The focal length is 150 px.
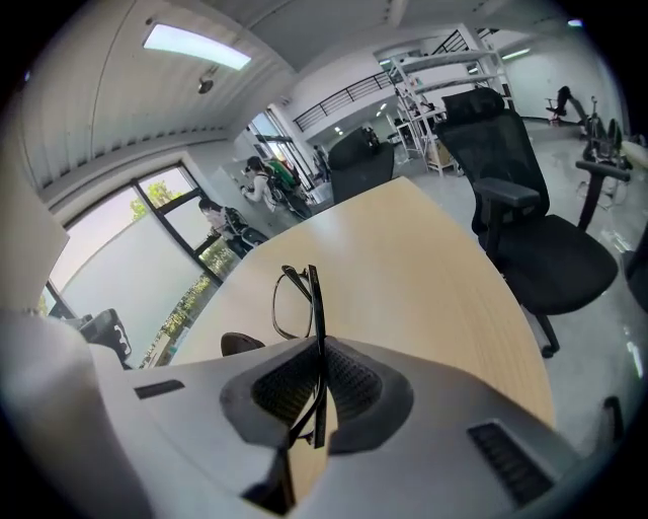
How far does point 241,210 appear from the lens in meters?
2.25

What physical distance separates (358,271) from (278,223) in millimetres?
2589

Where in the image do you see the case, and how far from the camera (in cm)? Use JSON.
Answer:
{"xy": [241, 344], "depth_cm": 24.2}

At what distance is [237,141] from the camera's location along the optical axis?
2.61 meters

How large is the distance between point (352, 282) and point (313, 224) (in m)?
0.43

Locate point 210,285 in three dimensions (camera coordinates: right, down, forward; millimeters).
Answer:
(-1747, 344, 2066)

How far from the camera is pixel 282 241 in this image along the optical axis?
2.282ft

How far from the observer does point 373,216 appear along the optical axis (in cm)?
41.8

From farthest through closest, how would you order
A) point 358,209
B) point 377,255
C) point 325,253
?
point 358,209 → point 325,253 → point 377,255

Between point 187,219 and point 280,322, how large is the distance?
267.4 cm

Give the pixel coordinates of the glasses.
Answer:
[315,305]

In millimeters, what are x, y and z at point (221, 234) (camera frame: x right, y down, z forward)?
(-1467, -414, 1972)

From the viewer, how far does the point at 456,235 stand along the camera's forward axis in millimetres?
214

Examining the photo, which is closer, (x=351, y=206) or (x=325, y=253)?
(x=325, y=253)

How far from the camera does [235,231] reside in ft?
6.62

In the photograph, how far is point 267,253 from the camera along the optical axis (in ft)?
2.27

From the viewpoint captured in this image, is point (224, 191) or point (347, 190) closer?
point (347, 190)

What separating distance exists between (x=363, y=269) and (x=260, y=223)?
2.44 m

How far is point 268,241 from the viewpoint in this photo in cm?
86.7
